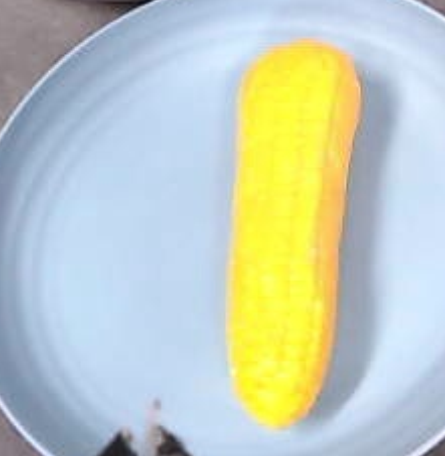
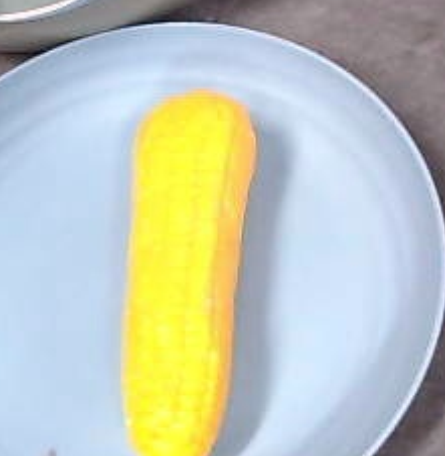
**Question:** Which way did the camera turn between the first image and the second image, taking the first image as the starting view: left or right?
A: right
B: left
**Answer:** A

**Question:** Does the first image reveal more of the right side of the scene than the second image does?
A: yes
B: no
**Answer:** B

